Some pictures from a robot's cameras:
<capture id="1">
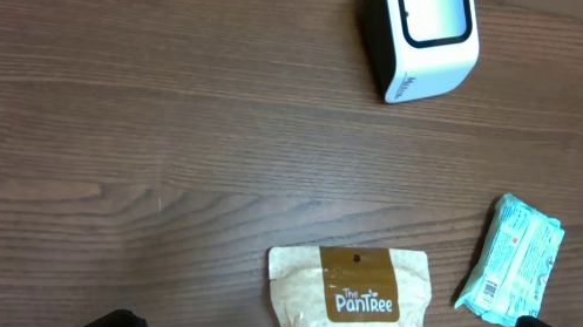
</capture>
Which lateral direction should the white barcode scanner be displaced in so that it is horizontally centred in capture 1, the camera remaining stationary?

left

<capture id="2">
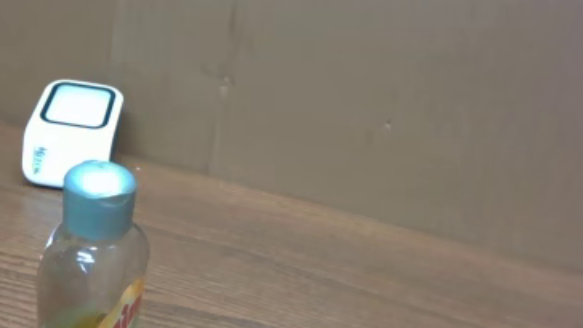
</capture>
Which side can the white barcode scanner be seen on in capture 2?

left

